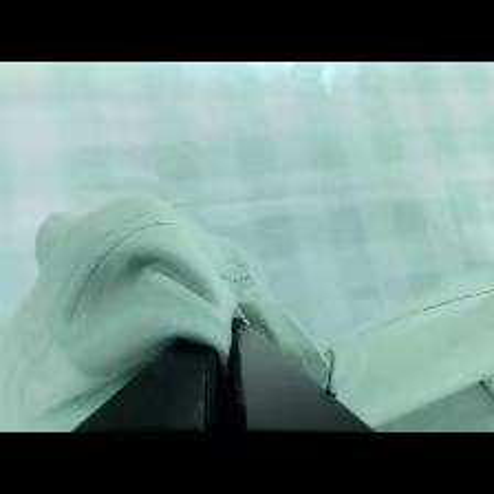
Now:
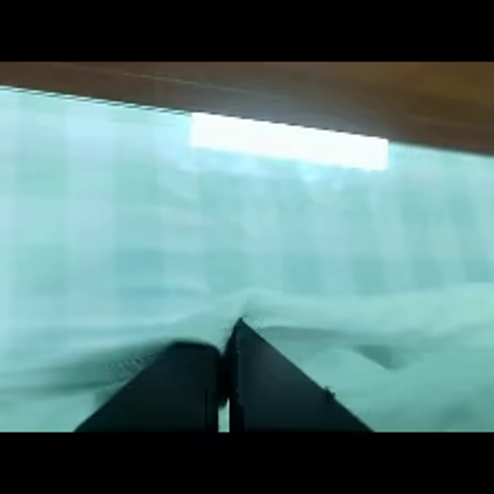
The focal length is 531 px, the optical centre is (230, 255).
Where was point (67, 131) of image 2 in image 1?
out of view
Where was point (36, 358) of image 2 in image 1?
out of view
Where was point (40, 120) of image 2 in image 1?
out of view
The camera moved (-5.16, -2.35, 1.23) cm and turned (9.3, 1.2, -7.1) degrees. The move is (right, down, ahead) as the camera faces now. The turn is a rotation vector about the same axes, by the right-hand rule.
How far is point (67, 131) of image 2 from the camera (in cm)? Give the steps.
Match in image 1: out of view, so can't triangulate
Depth: about 43.8 cm
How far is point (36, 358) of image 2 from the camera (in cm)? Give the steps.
Match in image 1: out of view, so can't triangulate
Depth: about 37.4 cm
